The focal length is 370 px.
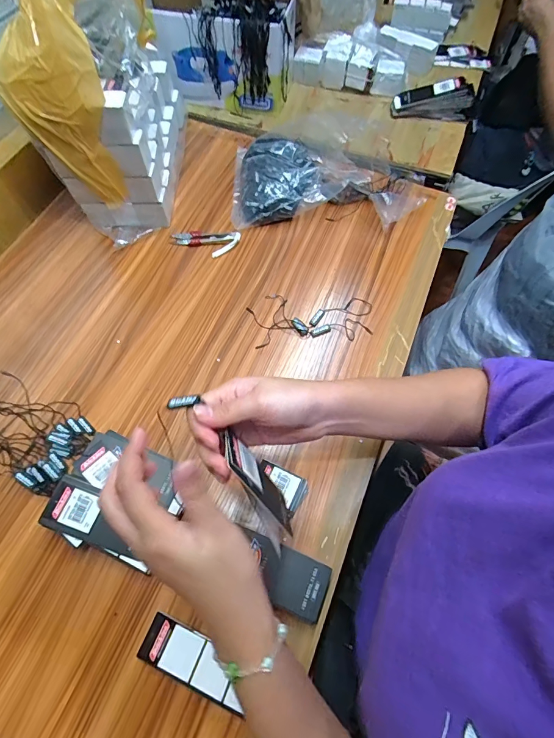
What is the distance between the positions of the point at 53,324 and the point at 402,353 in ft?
1.56

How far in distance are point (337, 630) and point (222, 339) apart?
38.7 centimetres

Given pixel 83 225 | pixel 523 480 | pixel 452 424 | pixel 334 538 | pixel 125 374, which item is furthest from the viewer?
pixel 83 225

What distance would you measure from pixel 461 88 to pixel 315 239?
39.6 cm

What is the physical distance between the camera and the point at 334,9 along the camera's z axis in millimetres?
772

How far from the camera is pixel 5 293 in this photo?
51.7 cm

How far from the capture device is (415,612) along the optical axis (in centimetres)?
25.4

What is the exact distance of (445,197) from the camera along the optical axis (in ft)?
1.99

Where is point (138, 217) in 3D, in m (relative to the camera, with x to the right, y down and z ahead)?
(-0.215, -0.236, 0.571)

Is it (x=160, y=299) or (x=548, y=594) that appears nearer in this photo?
(x=548, y=594)

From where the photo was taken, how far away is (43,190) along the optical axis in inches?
23.93

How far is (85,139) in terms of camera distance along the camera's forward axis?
454mm

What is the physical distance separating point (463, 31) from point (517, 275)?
66.0cm

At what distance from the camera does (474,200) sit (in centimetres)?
103.4

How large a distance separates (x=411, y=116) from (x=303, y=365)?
543mm

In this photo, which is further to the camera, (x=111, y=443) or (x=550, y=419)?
(x=111, y=443)

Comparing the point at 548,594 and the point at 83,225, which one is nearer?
the point at 548,594

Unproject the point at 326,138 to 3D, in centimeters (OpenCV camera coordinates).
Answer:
(7.7, -35.7, 56.8)

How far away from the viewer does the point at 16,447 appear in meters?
0.43

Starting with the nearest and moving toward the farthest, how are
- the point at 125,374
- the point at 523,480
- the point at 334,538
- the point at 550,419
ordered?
1. the point at 523,480
2. the point at 550,419
3. the point at 334,538
4. the point at 125,374

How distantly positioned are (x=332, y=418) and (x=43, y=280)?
474 mm

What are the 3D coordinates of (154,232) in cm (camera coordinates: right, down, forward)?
(-19.0, -21.2, 56.7)

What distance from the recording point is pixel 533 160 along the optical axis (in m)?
0.96
